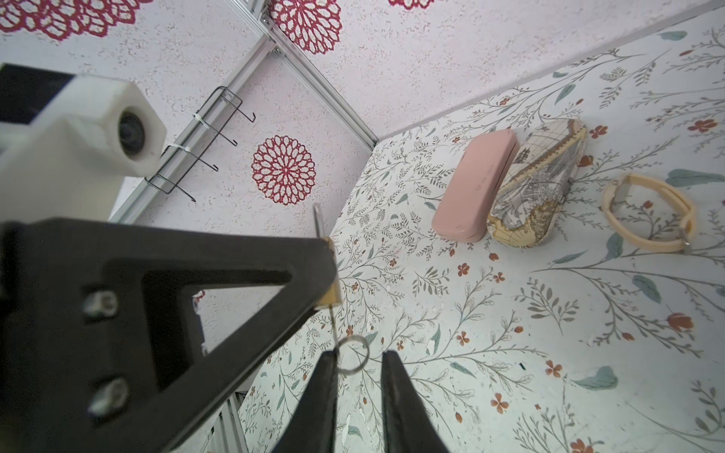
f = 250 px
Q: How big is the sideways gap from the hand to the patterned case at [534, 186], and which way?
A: It's 7.6 in to the right.
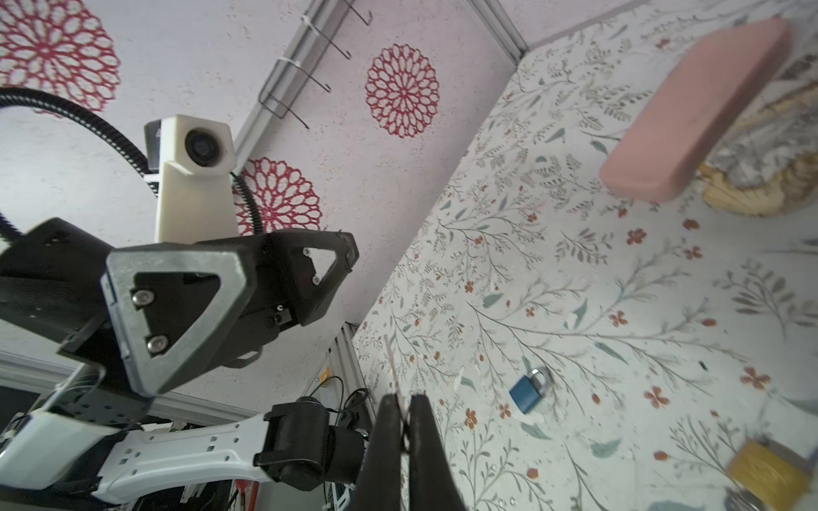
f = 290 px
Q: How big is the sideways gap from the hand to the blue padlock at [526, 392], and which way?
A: It's 4.8 in to the right.
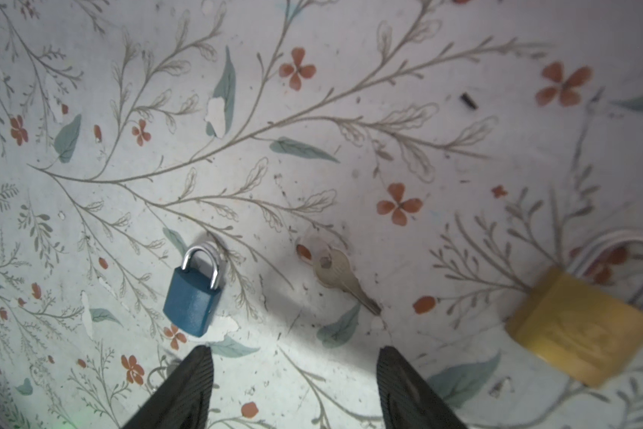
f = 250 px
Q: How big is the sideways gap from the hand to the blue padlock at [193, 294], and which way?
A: It's 1.8 in to the left.
